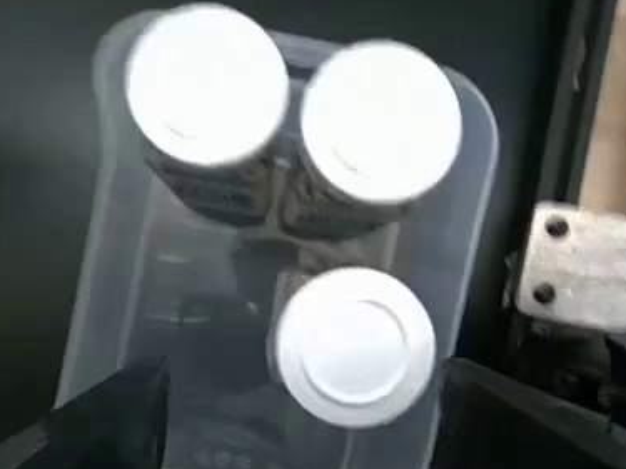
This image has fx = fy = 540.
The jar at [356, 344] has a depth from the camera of 14.7 cm.
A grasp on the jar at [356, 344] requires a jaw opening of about 4.3 cm.
